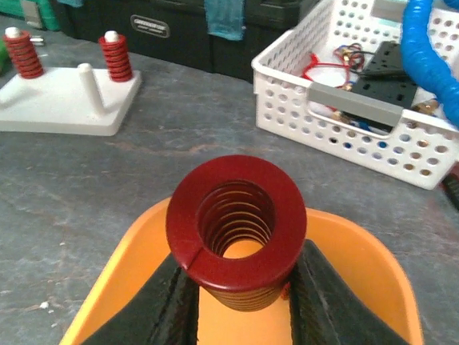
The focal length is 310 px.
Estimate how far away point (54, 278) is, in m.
0.226
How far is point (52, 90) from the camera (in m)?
0.378
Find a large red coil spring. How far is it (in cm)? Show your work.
Location: (25, 61)
Opposite edges: (16, 37), (32, 78)
Span in the image = sqrt((32 - 16)^2 + (78 - 37)^2) = 44 px
Actual span ≈ 5.1 cm
Distance = focal length * actual span / span in the image = 310 * 5.1 / 44 = 35.9 cm
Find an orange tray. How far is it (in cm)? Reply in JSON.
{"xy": [370, 270], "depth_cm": 18.2}
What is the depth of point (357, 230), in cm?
18.6
